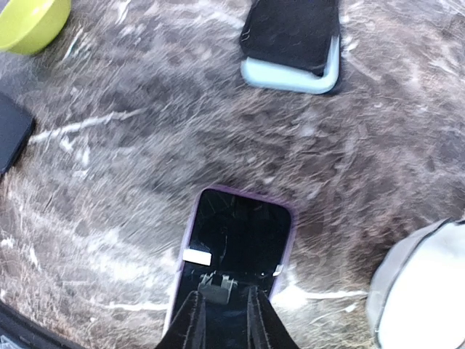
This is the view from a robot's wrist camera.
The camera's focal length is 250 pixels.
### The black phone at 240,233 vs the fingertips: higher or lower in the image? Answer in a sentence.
The black phone at 240,233 is higher in the image.

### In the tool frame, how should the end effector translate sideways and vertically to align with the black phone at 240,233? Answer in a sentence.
You'd move 1 cm to the right and 2 cm down.

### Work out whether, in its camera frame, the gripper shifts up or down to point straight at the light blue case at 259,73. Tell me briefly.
Up, in the camera frame.

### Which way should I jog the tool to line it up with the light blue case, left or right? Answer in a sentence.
The answer is right.

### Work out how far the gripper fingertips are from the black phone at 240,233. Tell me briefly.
8 cm, roughly.

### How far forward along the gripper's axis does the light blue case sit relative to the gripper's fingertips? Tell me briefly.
About 14 cm.

